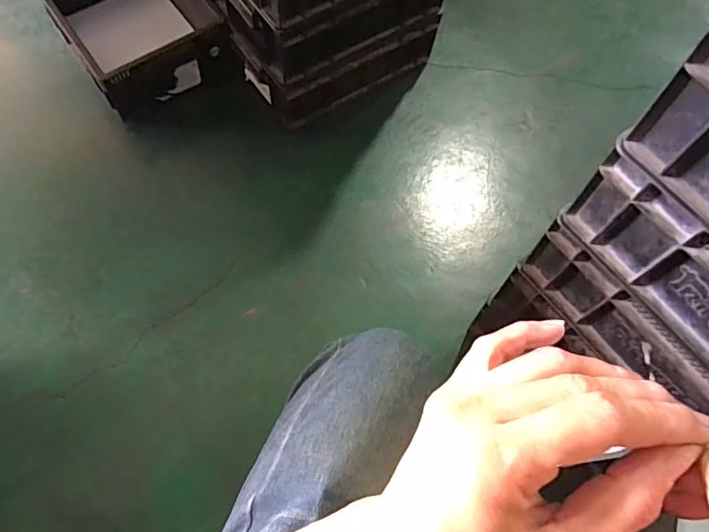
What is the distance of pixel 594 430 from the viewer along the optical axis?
0.533ft

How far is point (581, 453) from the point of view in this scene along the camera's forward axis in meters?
0.162

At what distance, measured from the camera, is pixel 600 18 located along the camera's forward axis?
3.723 feet

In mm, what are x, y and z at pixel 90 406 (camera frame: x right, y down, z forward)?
(-404, 217, 740)

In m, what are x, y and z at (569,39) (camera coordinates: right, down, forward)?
(0.426, -0.448, 1.117)

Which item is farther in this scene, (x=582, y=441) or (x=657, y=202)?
(x=657, y=202)

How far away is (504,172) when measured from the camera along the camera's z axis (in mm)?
956

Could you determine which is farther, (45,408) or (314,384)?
(45,408)

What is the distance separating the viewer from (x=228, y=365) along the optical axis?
779 millimetres

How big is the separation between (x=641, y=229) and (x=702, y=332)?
0.344 feet

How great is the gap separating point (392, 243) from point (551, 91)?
1.501 feet

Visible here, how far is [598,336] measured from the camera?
1.927 ft

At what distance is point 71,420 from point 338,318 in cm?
43.9

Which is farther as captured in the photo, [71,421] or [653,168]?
[71,421]

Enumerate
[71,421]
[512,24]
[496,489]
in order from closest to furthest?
[496,489]
[71,421]
[512,24]

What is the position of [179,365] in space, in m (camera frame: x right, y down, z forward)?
(-0.277, 0.158, 0.779)

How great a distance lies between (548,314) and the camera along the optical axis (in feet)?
2.094

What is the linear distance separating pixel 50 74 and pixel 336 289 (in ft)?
2.427

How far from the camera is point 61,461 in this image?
0.699 m

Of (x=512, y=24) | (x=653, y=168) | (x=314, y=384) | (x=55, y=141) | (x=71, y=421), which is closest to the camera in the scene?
(x=653, y=168)

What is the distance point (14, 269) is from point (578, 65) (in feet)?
3.637

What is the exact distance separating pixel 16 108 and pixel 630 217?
41.92 inches

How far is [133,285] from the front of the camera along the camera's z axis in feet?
2.703
